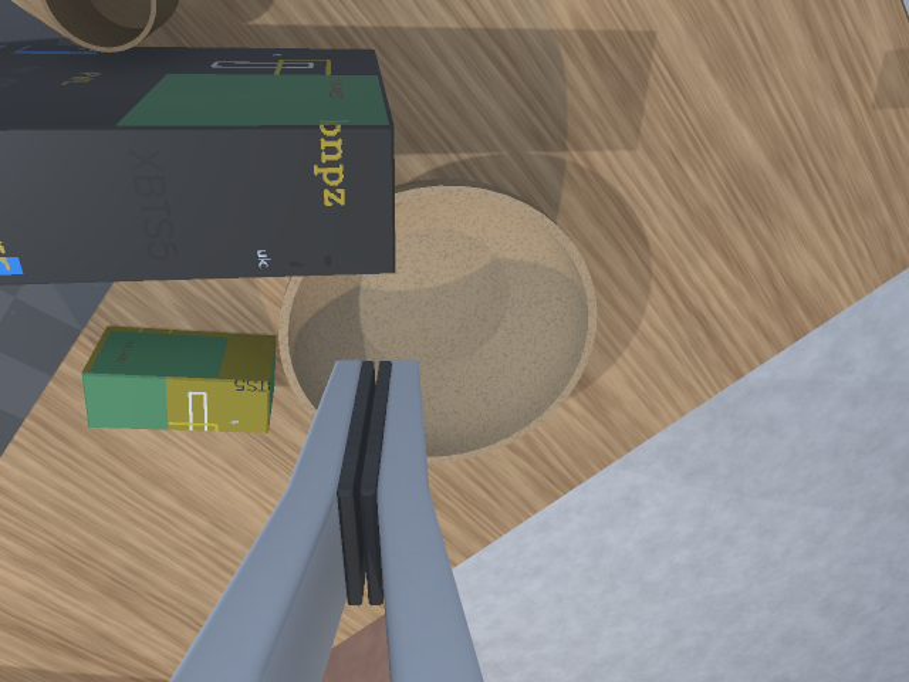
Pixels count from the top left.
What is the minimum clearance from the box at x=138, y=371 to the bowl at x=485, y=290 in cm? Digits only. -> 0.7
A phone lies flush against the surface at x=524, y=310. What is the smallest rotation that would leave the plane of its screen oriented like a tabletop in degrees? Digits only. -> 28
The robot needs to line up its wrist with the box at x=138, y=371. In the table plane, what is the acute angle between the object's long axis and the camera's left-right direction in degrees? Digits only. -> 9
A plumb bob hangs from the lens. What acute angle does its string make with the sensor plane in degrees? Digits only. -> 58
